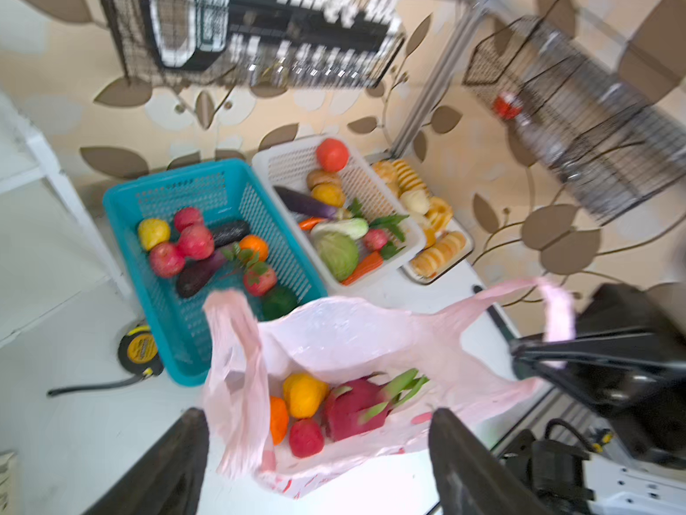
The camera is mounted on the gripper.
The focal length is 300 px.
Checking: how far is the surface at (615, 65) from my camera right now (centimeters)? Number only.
54.5
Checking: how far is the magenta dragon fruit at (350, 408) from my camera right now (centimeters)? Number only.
45.2
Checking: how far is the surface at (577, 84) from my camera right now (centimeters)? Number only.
57.5
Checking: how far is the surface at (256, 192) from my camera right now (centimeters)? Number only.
57.5
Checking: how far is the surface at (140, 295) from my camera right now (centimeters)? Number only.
40.2
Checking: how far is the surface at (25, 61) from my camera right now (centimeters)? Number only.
35.4
